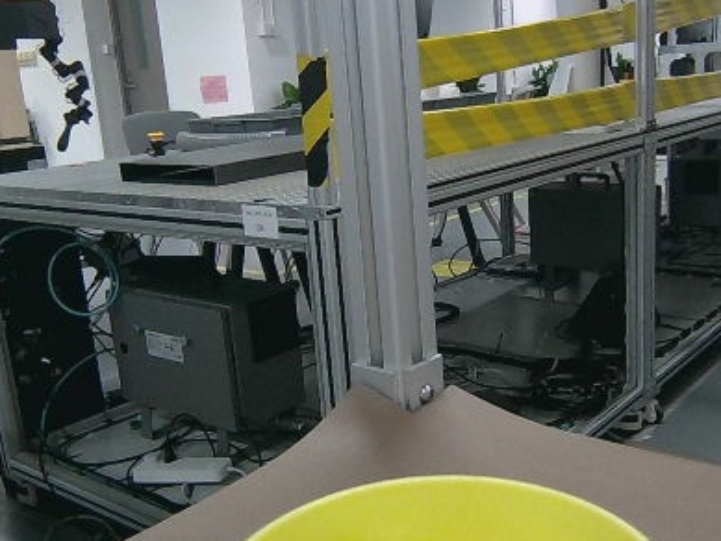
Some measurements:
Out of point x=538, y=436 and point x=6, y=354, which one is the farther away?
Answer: point x=6, y=354
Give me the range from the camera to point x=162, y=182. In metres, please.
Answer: roughly 1.70 m
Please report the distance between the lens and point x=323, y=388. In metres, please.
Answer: roughly 1.36 m
